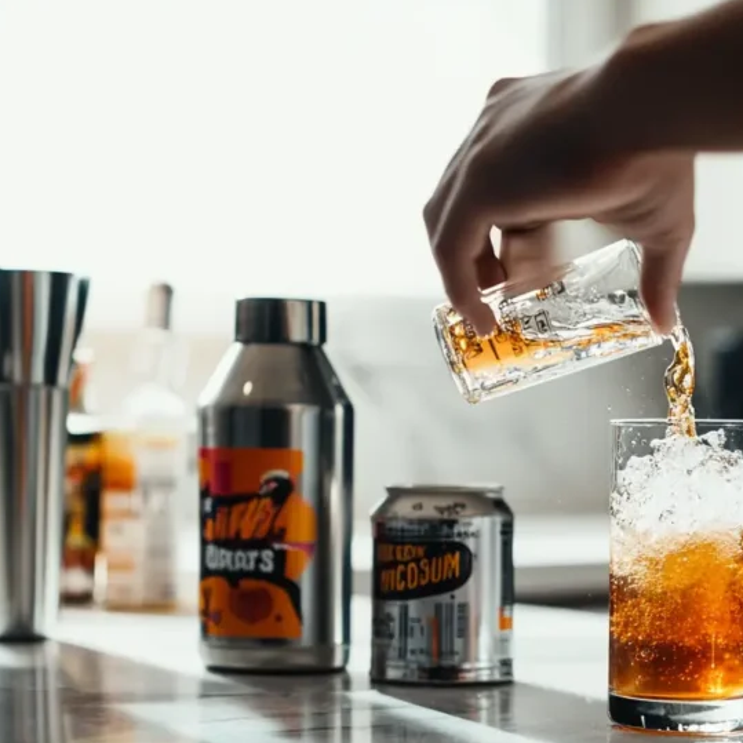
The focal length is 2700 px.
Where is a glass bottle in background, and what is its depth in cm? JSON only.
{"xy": [145, 470], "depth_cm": 184.9}
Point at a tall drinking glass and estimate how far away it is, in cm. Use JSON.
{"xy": [687, 576], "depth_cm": 123.2}
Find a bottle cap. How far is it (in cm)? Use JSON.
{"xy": [279, 321], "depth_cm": 143.3}
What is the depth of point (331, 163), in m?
2.683
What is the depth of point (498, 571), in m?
1.375
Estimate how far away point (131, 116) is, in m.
2.523
